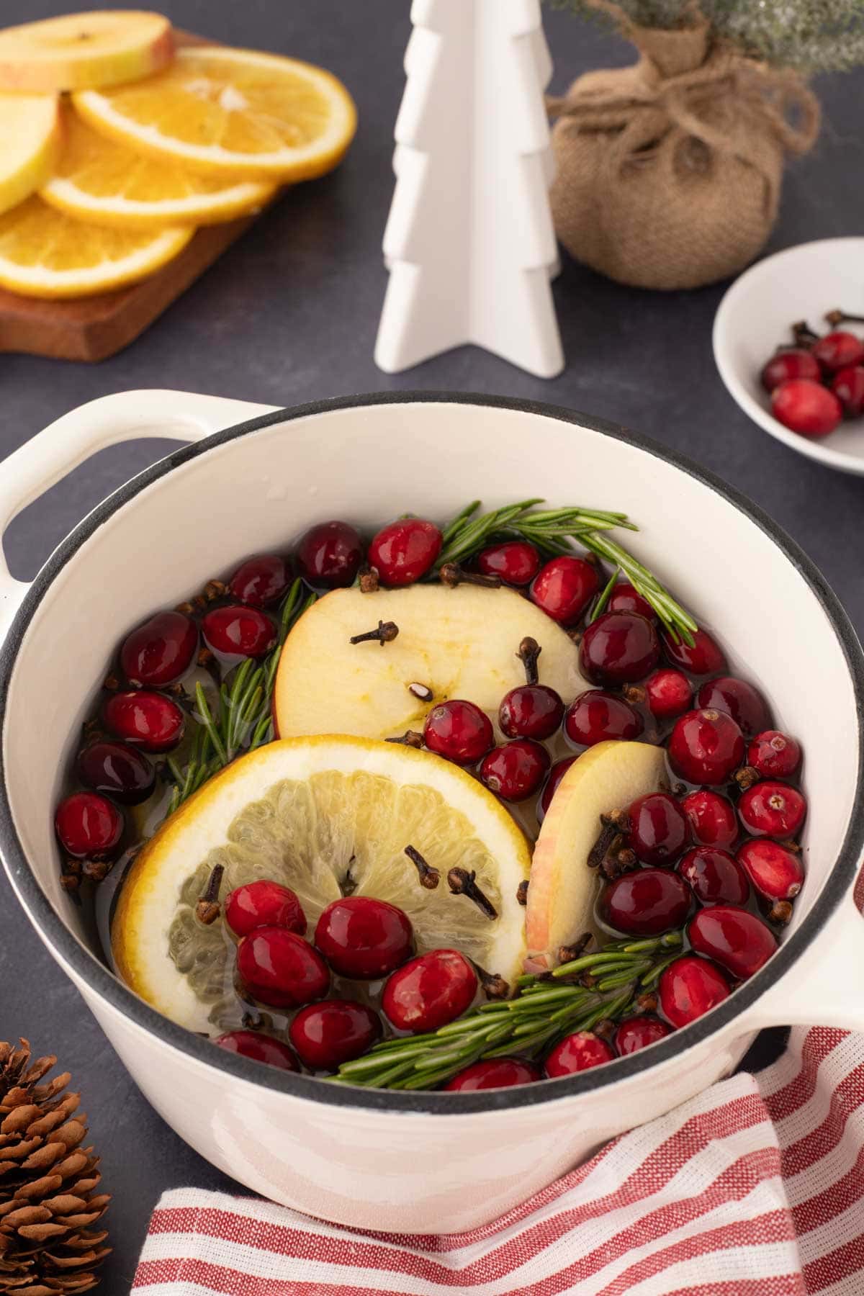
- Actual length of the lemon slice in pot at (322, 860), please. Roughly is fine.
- About 7 centimeters, I think.
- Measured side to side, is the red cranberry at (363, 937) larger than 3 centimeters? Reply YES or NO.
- NO
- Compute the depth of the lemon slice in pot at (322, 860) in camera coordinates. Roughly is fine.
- Around 38 centimeters.
